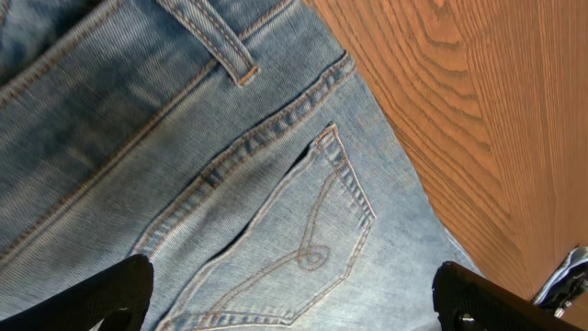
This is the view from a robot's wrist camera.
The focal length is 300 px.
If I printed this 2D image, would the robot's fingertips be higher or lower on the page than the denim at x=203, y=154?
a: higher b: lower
b
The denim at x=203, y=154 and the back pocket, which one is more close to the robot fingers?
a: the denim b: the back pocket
a
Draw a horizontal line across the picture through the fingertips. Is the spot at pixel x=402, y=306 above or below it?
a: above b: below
b
